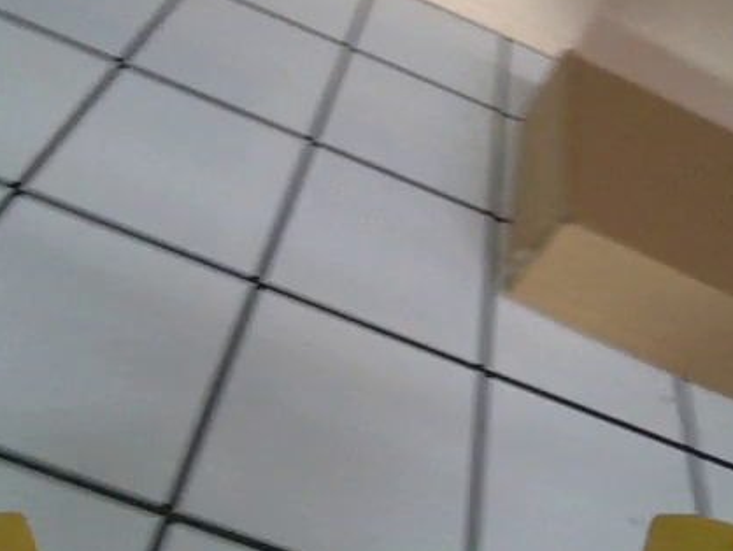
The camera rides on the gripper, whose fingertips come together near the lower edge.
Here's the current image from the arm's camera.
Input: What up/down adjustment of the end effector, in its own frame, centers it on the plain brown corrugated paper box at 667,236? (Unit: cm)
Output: down: 3.7 cm
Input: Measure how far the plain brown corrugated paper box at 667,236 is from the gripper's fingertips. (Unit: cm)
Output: 26.0 cm
